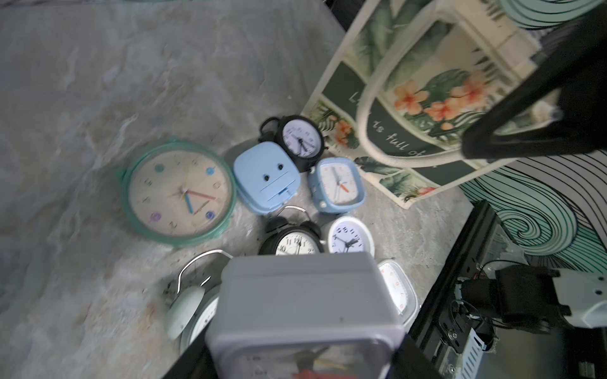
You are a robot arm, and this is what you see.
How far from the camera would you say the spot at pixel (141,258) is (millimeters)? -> 251
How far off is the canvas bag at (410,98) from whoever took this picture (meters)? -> 0.273
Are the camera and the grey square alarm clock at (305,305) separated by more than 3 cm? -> Yes.
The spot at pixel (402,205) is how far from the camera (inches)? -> 17.9
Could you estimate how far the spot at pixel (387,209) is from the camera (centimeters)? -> 43.8
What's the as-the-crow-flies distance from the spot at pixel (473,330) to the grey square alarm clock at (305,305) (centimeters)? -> 53.1
